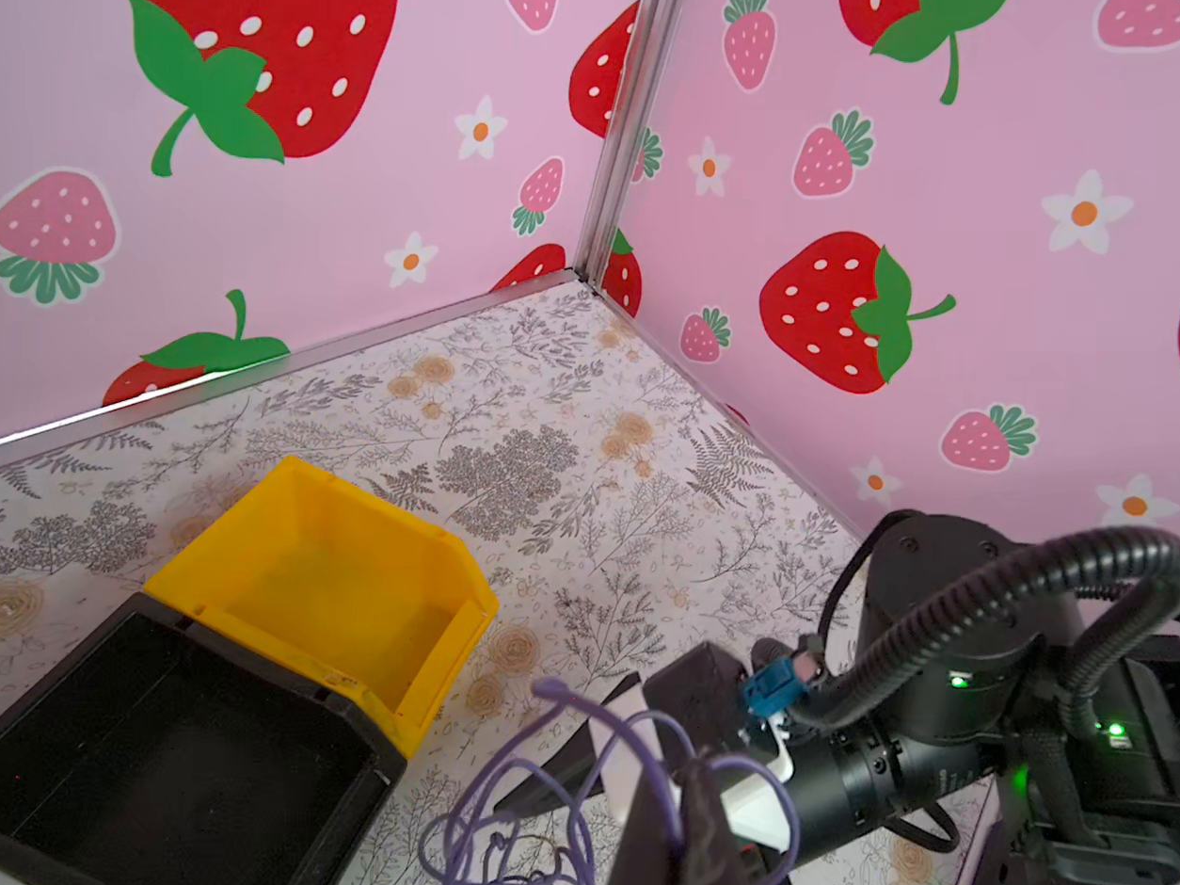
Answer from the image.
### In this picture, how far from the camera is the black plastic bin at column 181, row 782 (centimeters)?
The camera is 38.1 cm from the black plastic bin at column 181, row 782.

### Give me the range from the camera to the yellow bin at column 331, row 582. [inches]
Maybe 19.2 in.

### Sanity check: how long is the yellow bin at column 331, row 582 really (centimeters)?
About 18.3 cm, I think.

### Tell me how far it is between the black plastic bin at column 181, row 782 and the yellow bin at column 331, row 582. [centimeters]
Estimated: 14.3 cm.

